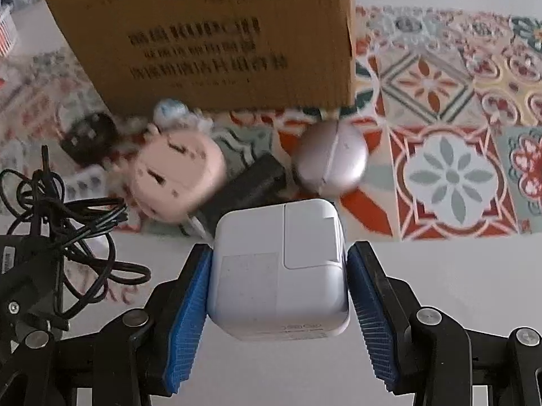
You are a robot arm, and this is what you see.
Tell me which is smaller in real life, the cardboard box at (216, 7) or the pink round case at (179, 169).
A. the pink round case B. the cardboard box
A. the pink round case
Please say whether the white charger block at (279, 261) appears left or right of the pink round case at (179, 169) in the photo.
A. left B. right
B. right
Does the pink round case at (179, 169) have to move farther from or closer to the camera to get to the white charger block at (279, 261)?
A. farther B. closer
B. closer
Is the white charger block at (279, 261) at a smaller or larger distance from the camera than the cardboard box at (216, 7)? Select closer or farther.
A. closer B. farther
A. closer
